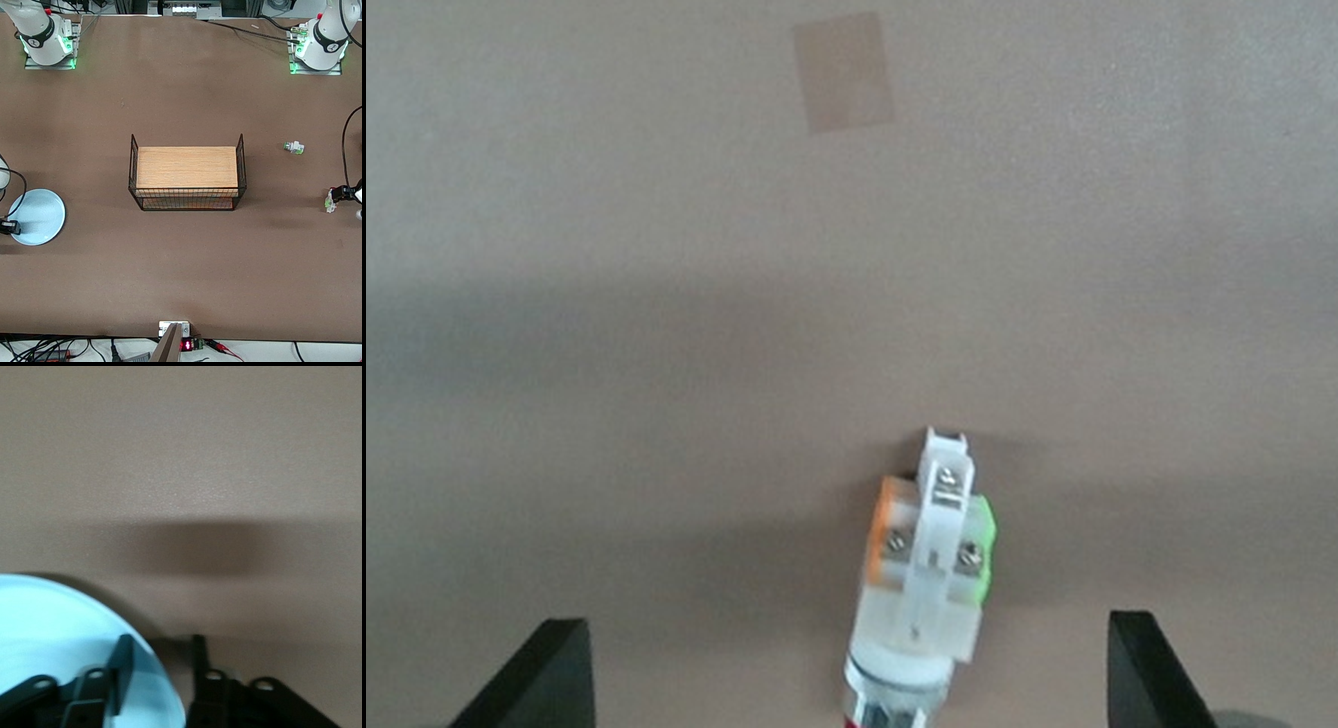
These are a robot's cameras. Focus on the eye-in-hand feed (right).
Measured only along the gripper's pointing direction, how far away from the fingertips is the red button near x=923, y=593? Tell me briefly.
Answer:
5.4 cm in the pointing direction.
Left of the end effector or right of it, where's the red button near x=923, y=593? Tell me briefly.
Answer:
Easy: right.
